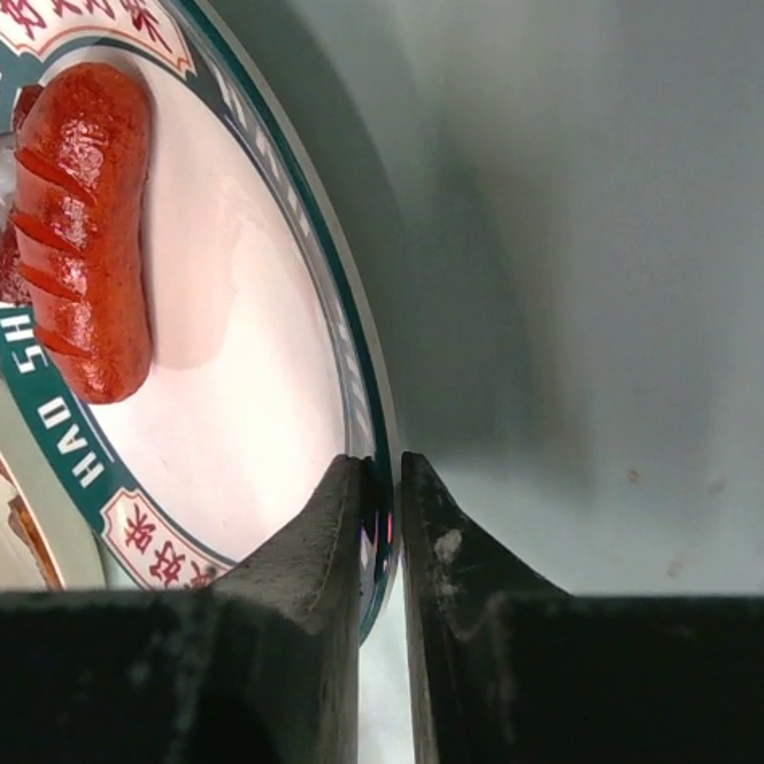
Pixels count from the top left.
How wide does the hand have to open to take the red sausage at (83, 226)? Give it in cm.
Roughly 3.3 centimeters
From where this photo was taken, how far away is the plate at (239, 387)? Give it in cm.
Roughly 18.1 centimeters
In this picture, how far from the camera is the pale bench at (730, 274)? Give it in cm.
Roughly 9.4 centimeters
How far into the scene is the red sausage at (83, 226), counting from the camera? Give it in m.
Roughly 0.162 meters
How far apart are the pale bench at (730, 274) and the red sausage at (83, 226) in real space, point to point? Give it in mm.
Roughly 138 millimeters
